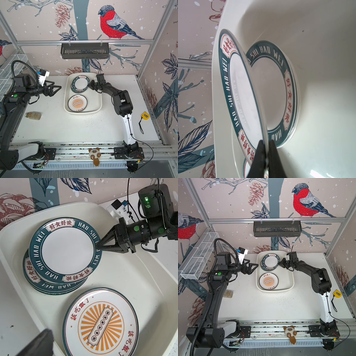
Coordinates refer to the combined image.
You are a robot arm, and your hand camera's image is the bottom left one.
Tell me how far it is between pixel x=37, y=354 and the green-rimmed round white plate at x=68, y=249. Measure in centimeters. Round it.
40

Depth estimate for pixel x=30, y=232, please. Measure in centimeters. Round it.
51

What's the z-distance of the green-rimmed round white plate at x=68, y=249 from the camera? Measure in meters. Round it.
0.49

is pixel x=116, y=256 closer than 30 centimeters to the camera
no

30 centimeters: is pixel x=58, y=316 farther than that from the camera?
yes

